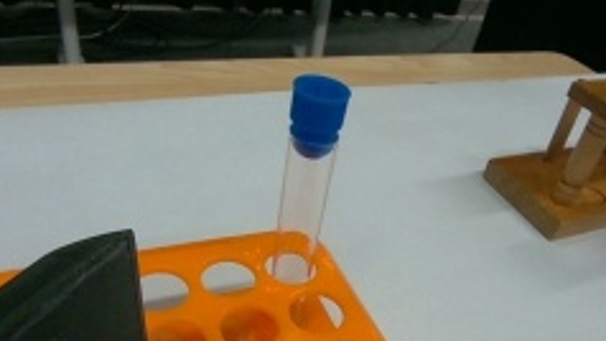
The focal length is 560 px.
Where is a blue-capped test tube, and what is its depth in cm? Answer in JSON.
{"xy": [322, 95], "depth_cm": 15.4}
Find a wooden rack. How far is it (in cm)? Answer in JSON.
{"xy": [558, 184], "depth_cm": 32.9}
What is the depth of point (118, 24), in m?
1.88
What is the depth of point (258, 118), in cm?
36.8
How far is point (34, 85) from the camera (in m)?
0.38
